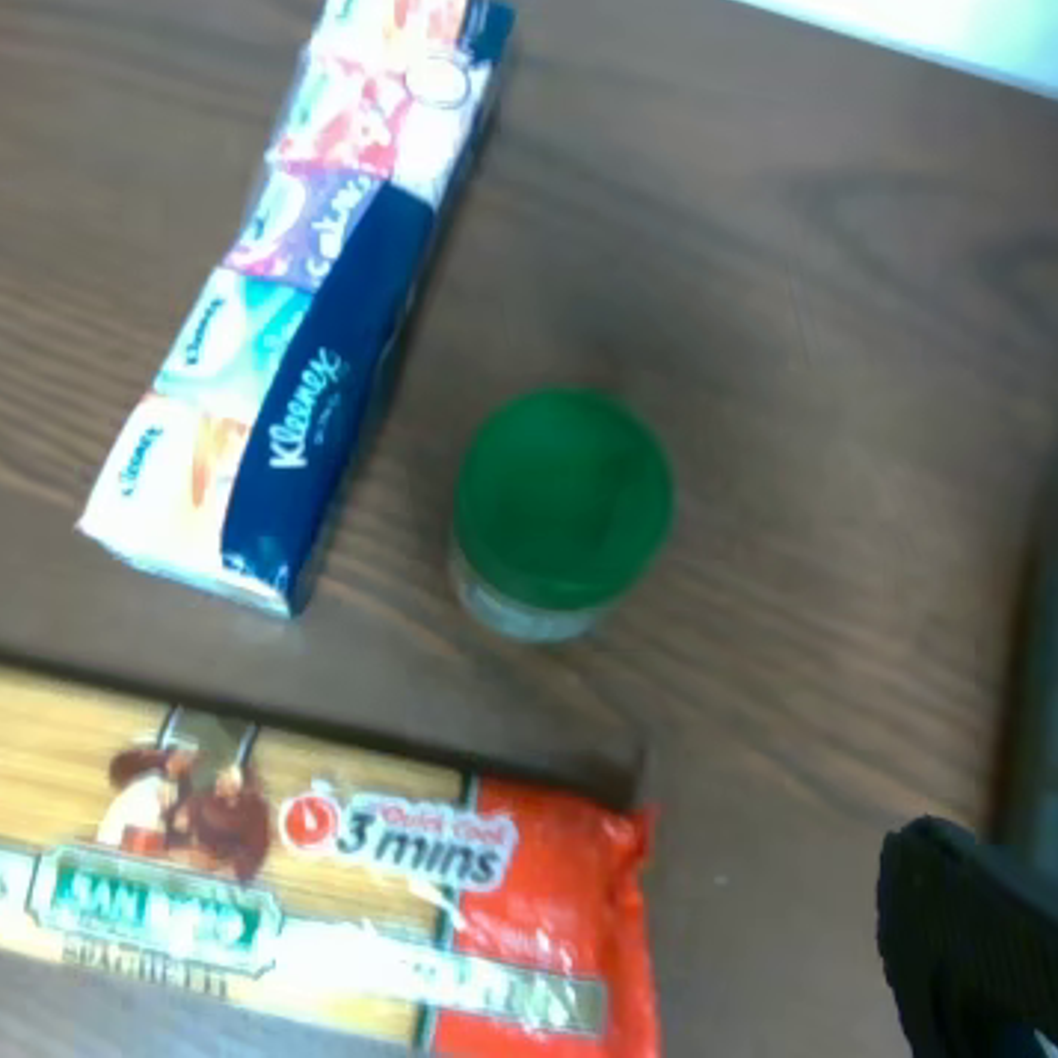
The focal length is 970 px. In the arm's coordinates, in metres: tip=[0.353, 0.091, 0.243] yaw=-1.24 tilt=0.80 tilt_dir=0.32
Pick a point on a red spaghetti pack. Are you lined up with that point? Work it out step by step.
Red spaghetti pack: pixel (377, 893)
Spot straight below the gripper: (394, 864)
Gap right in the picture: about -0.005 m
Gap up in the picture: about -0.009 m
Picture right, in the arm's axes = (cos(yaw), sin(yaw)) = (cos(-1.24), sin(-1.24)) = (0.325, -0.946)
Picture up, in the arm's axes = (-sin(yaw), cos(yaw)) = (0.946, 0.325)
Move = gap right * picture right + gap up * picture up = -0.005 * (0.325, -0.946) + (-0.009) * (0.946, 0.325) = (-0.010, 0.002) m
Goal = tip + move = (0.353, 0.091) + (-0.010, 0.002) = (0.343, 0.093) m
Distance to move = sqrt((-0.010)^2 + 0.002^2) = 0.010 m
Lined up (within 0.02 m)? 0.010 < 0.02, so yes
